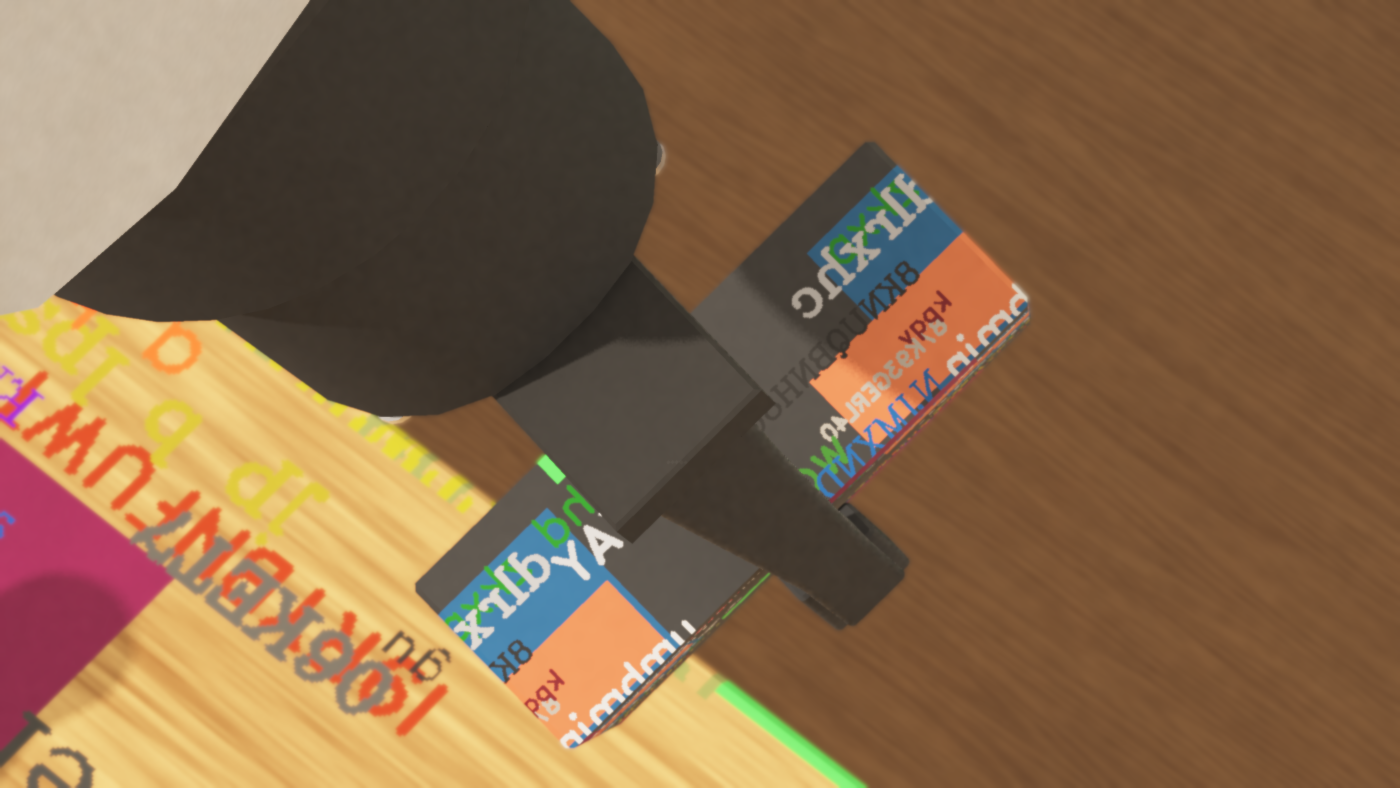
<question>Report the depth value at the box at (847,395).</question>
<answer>Roughly 64.2cm.</answer>
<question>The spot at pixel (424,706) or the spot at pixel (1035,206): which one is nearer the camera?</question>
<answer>The spot at pixel (424,706) is nearer.</answer>
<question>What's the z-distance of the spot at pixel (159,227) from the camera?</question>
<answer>Somewhere near 49.1cm.</answer>
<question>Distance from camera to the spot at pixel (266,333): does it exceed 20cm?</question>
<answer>yep</answer>
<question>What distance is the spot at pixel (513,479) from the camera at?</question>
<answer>183.4cm or so.</answer>
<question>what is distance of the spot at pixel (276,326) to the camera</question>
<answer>Its depth is about 53.8cm.</answer>
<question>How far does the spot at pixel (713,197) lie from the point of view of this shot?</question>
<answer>It's about 189.1cm away.</answer>
